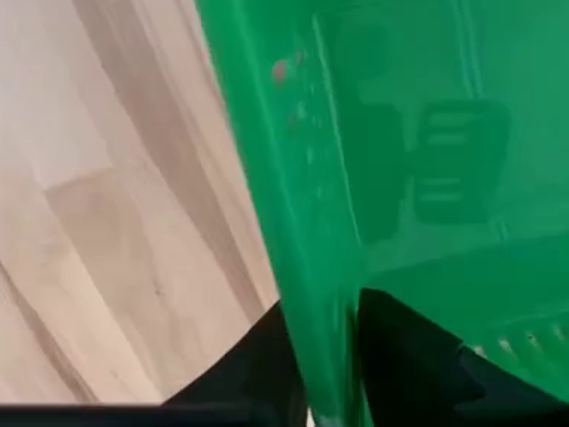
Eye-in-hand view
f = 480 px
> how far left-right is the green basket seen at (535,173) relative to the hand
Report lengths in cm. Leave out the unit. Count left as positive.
-7.4
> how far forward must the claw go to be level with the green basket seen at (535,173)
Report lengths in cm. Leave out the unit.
6.5
